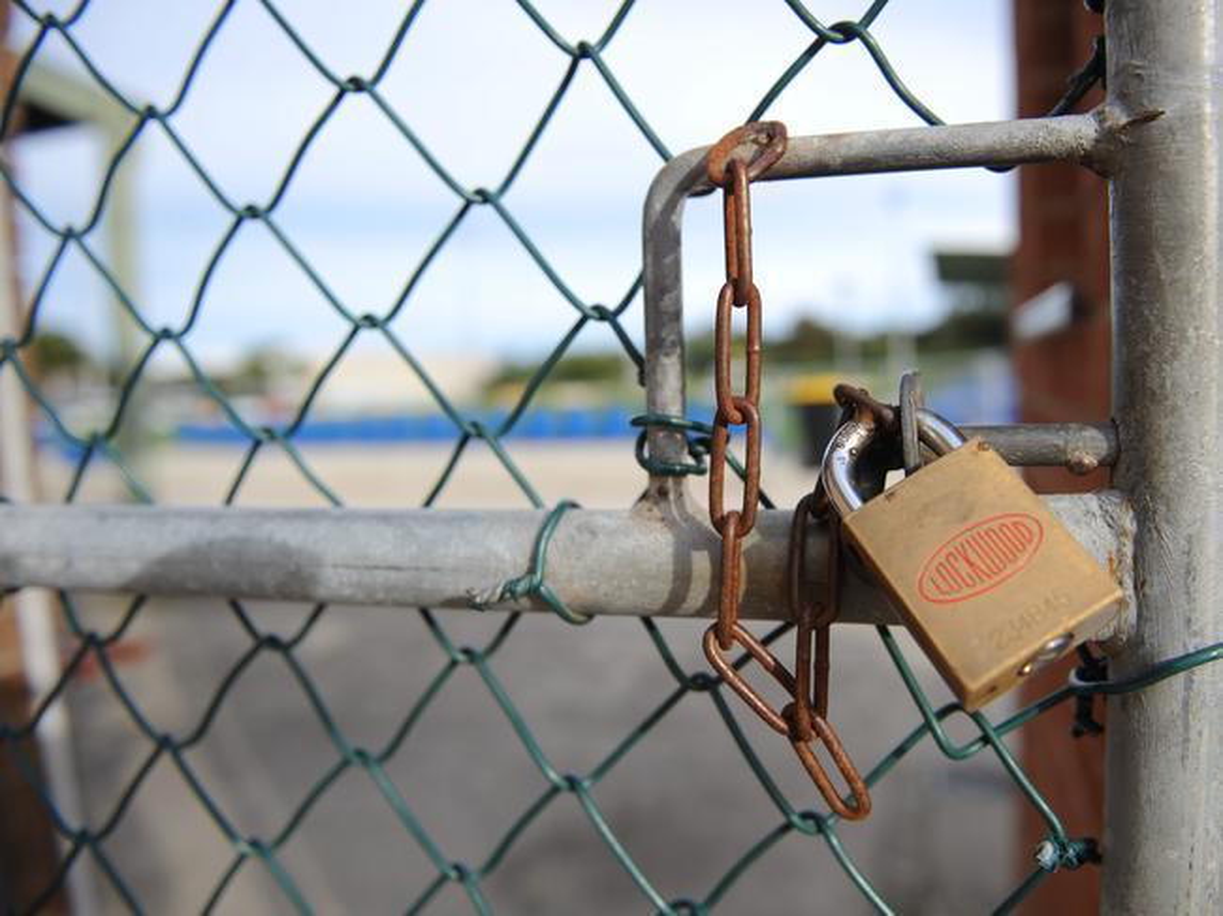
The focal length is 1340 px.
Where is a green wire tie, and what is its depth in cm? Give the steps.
Pixel: (535, 576)
Edges: (520, 599), (572, 501)
Span in the image = √((572 - 520)² + (599 - 501)²) = 111 px
Real span ≈ 3.2 cm
Distance from the camera = focal length · real span / span in the image = 1340 · 3.2 / 111 = 38.6 cm
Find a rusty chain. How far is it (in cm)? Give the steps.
Pixel: (742, 521)
Edges: (725, 138), (832, 809)
Span in the image = √((832 - 725)² + (809 - 138)²) = 679 px
Real span ≈ 17.3 cm
Distance from the camera = focal length · real span / span in the image = 1340 · 17.3 / 679 = 34.1 cm
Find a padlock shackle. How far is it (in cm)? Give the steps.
Pixel: (860, 441)
Edges: (823, 478), (949, 422)
Span in the image = √((949 - 823)² + (478 - 422)²) = 138 px
Real span ≈ 3.5 cm
Distance from the camera = focal length · real span / span in the image = 1340 · 3.5 / 138 = 34.0 cm
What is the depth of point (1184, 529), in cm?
33.3
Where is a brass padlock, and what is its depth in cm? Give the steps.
Pixel: (969, 561)
Edges: (841, 429), (1064, 651)
Span in the image = √((1064 - 841)² + (651 - 429)²) = 315 px
Real span ≈ 7.5 cm
Distance from the camera = focal length · real span / span in the image = 1340 · 7.5 / 315 = 31.9 cm
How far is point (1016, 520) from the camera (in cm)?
32.4
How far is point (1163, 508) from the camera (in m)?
0.334
